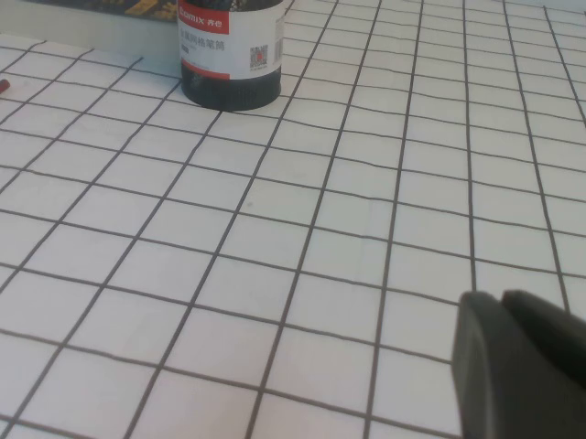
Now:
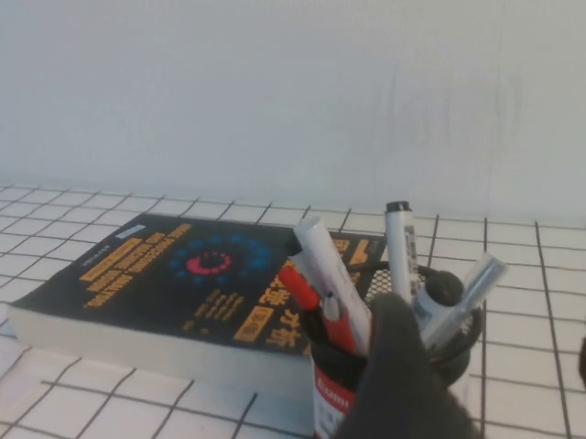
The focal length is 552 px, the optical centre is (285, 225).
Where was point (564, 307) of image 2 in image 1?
[383, 28]
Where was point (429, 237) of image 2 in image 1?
out of view
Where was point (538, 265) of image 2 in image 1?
[377, 5]
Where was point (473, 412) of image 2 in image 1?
[297, 72]
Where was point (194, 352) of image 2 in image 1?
[93, 21]
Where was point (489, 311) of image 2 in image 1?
[329, 27]
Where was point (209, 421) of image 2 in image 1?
[105, 67]
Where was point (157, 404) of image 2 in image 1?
[64, 57]
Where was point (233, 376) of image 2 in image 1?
[124, 42]
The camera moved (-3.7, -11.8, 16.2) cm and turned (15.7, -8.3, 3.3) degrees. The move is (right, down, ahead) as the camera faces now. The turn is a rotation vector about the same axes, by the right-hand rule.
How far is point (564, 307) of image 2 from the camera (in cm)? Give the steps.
In image 1: (383, 28)
Lens distortion: small
Corrected for the turn = (383, 28) rotated by (-15.7, 8.3, -3.3) degrees = (453, 176)
Shift in y = 176 - 307 = -131 px
Pixels from centre = 176 - 225 = -49 px
Depth = (focal length * move down - pixels from centre * move ahead) / shift = (552 * (-11.8) - (-49) * 16.2) / (-131) = (-6513.6 - (-793.8)) / (-131) = -5719.8 / (-131) = 43.7 cm
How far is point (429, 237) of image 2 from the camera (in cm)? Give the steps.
In image 1: out of view, so can't triangulate
Depth by eye: about 56.8 cm
